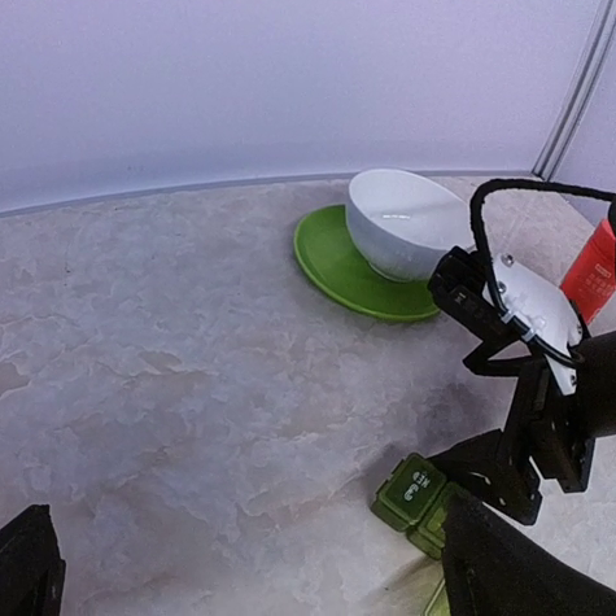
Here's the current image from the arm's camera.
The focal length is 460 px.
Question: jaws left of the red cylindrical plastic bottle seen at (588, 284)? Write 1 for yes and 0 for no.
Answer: 1

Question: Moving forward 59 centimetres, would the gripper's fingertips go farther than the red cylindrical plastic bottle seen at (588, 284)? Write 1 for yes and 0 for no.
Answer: 1

